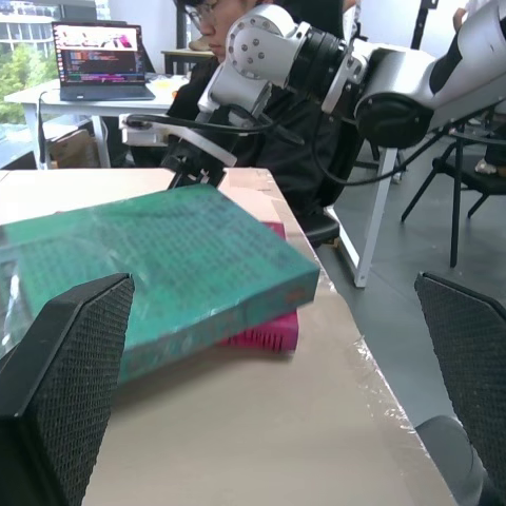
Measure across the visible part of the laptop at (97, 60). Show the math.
Physical span ≈ 27.9 cm
Edge pixels: (56, 61), (145, 59)
Span in pixels = √((145 - 56)² + (61 - 59)²) = 89 px
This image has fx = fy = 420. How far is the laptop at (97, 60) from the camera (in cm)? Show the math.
Depth = focal length × physical span / span in pixels = 420 × 27.9 / 89 = 131.7 cm
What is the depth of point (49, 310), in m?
0.074
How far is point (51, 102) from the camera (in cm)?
116.9
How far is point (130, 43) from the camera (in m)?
1.328
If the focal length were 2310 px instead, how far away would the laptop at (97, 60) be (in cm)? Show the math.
Depth = focal length × physical span / span in pixels = 2310 × 27.9 / 89 = 724.1 cm
